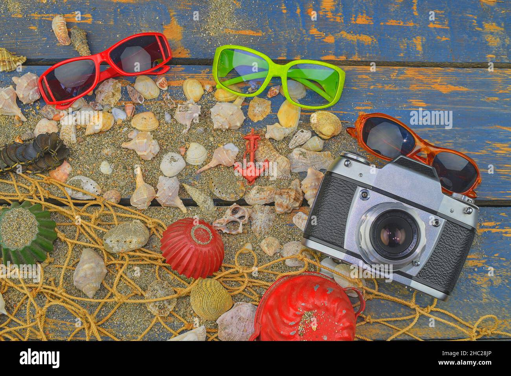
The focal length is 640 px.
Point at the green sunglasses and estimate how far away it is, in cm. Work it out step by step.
Location: (291, 74)
Edges: (213, 64), (342, 89)
Size in the image = √((342 − 213)² + (89 − 64)²) = 131 px
Physical size ≈ 13.5 cm
Distance = focal length × physical size ÷ size in the image = 640 × 13.5 ÷ 131 = 66.0 cm
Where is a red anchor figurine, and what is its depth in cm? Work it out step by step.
Location: (250, 165)
Edges: (249, 185), (252, 128)
Size in the image = √((252 − 249)² + (185 − 128)²) = 57 px
Physical size ≈ 5.8 cm
Distance = focal length × physical size ÷ size in the image = 640 × 5.8 ÷ 57 = 65.1 cm
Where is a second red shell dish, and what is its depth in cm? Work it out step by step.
Location: (192, 247)
Edges: (165, 229), (219, 266)
Size in the image = √((219 − 165)² + (266 − 229)²) = 65 px
Physical size ≈ 6.3 cm
Distance = focal length × physical size ÷ size in the image = 640 × 6.3 ÷ 65 = 62.0 cm
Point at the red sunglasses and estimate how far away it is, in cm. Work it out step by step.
Location: (119, 63)
Edges: (41, 91), (168, 45)
Size in the image = √((168 − 41)² + (91 − 45)²) = 135 px
Physical size ≈ 13.8 cm
Distance = focal length × physical size ÷ size in the image = 640 × 13.8 ÷ 135 = 65.4 cm
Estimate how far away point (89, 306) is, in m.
0.63
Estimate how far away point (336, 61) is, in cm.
67.1
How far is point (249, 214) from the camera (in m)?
0.65
